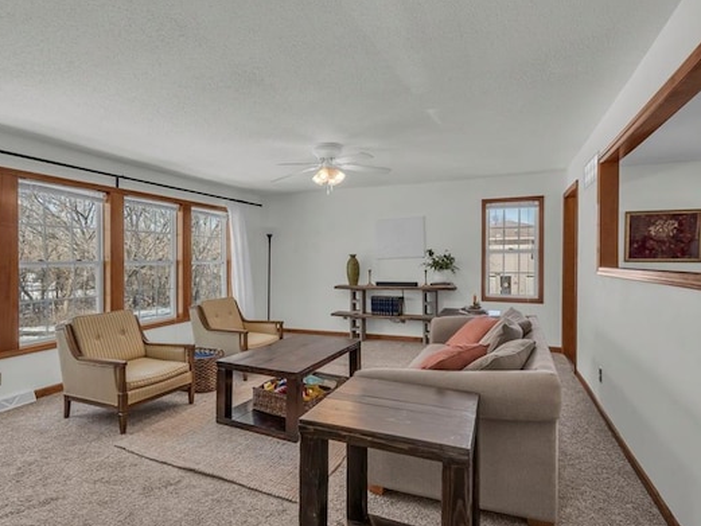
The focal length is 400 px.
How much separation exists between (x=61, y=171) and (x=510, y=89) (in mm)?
4078

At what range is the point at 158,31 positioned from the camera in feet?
6.40

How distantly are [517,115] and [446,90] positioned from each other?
0.82m

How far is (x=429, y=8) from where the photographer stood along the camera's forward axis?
1834mm

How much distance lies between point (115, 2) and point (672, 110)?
110 inches

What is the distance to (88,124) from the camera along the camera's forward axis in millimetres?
3213

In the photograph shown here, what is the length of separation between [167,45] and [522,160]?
13.0ft

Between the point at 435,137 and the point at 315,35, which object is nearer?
the point at 315,35

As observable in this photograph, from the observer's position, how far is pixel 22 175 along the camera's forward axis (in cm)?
356

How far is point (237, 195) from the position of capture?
6418mm

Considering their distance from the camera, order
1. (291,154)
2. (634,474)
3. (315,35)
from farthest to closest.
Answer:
1. (291,154)
2. (634,474)
3. (315,35)

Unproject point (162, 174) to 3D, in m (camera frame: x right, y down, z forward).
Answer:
(-2.40, -1.13, 5.04)

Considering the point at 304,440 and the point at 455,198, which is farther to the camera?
the point at 455,198

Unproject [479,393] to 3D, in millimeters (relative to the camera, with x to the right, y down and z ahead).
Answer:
(587, 597, 1877)

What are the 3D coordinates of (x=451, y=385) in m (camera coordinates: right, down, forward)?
(0.47, 0.58, 1.93)

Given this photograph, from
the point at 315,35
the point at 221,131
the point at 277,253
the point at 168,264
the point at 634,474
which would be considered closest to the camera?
the point at 315,35

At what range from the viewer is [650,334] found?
89.0 inches

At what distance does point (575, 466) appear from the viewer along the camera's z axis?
2.51 metres

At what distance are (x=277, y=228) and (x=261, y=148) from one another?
10.0ft

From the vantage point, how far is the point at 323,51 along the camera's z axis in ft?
7.18

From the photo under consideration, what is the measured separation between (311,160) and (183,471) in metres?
3.27

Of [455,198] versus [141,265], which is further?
[455,198]

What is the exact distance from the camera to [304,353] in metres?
3.34
